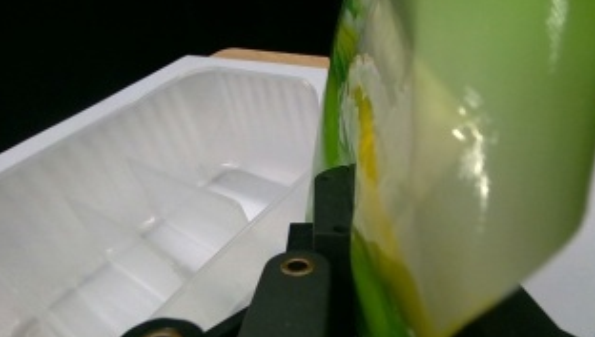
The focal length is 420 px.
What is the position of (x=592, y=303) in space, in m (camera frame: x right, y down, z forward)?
(0.155, 0.071, 0.203)

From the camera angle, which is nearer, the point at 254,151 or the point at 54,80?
the point at 254,151

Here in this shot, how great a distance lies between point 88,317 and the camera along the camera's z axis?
0.274m

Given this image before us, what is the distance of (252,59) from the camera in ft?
2.008

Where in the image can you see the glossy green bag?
(466,130)

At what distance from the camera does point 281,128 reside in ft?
1.033

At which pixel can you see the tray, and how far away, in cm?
(102, 235), 30.5 cm

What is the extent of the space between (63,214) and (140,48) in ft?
3.193

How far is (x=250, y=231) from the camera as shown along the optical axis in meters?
0.230

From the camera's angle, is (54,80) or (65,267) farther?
(54,80)

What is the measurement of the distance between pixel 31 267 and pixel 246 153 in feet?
0.571

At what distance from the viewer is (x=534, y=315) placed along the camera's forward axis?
5.9cm

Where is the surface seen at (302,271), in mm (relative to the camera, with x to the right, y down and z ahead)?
(1, 18, 74)

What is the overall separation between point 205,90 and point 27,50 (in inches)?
31.09

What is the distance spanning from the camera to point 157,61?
1.208 metres

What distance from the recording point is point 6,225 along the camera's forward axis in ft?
0.865

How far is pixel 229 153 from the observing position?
0.371m

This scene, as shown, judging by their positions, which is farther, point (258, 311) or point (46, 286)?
point (46, 286)

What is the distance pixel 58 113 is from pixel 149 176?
0.823 meters
